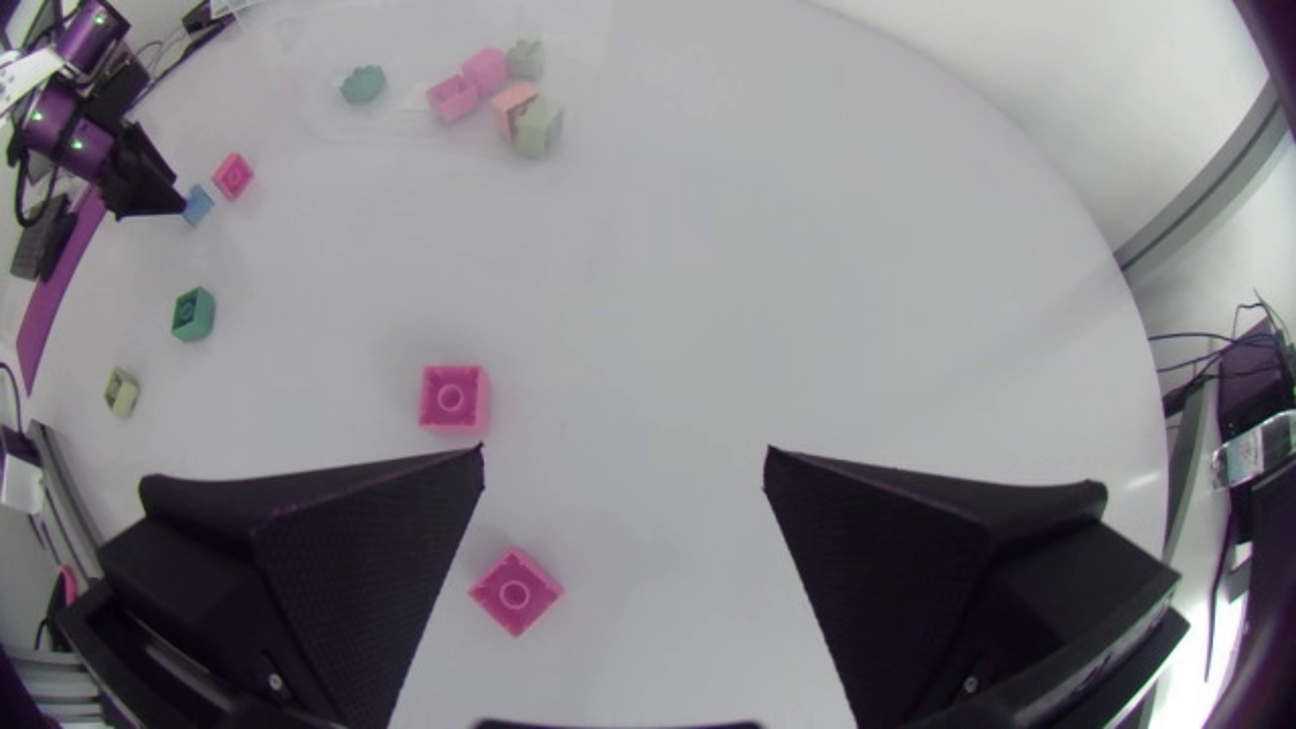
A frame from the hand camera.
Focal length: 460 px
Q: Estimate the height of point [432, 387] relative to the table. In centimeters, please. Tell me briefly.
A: Point [432, 387] is 1.6 cm above the table.
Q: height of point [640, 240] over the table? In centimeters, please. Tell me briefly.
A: Relative to the table, the height of point [640, 240] is 0.0 cm.
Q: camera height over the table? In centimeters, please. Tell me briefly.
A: The lens's height over the table is 23.3 cm.
